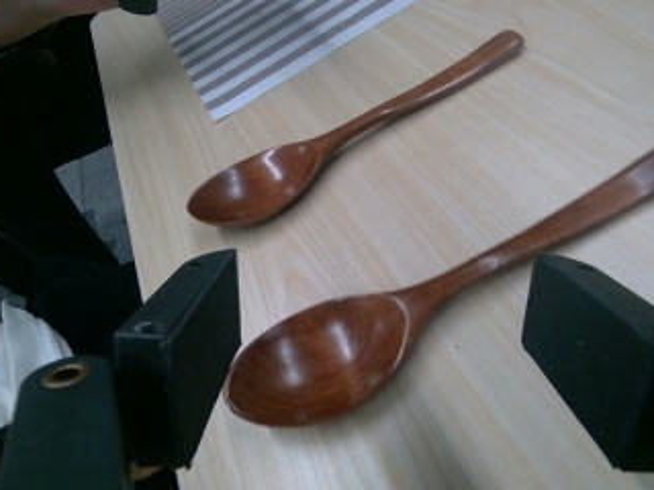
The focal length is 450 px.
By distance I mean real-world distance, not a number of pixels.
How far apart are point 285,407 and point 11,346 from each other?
0.194 meters

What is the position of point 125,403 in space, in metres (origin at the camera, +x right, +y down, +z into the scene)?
(-0.030, 0.024, 0.068)

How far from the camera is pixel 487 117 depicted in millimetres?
204

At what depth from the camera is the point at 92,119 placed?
3.799 feet

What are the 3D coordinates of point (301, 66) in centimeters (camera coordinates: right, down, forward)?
(-1.6, -11.4, 28.2)

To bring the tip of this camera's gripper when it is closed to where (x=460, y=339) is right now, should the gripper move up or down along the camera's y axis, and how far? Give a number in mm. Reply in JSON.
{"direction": "down", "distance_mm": 26}

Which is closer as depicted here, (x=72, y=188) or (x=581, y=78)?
(x=581, y=78)

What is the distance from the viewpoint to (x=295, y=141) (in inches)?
9.51

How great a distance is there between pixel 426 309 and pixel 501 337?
27 millimetres

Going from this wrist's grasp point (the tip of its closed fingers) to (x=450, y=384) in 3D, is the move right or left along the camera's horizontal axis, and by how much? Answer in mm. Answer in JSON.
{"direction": "right", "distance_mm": 29}

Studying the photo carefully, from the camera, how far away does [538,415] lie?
13.1 cm

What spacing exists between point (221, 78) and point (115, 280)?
0.171m

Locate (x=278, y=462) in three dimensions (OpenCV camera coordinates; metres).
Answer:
(-0.016, 0.074, 0.151)

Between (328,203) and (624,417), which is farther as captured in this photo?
(328,203)

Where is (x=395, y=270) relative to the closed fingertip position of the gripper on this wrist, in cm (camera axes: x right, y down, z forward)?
(1.5, 0.4, 6.4)

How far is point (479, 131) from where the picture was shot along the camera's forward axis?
7.90 inches

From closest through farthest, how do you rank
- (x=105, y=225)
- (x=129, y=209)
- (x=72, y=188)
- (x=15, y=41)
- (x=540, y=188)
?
1. (x=540, y=188)
2. (x=129, y=209)
3. (x=15, y=41)
4. (x=105, y=225)
5. (x=72, y=188)

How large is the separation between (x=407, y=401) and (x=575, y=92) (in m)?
0.154

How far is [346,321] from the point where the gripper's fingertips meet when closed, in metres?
0.051

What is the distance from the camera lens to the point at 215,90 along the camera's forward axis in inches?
11.86

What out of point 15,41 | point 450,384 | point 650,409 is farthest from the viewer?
point 15,41

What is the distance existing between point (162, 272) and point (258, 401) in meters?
0.100

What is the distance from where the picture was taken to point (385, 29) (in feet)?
0.896

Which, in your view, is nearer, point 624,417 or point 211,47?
point 624,417

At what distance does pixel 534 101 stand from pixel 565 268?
0.141 m

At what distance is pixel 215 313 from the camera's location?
0.085 metres

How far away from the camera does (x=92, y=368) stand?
0.214ft
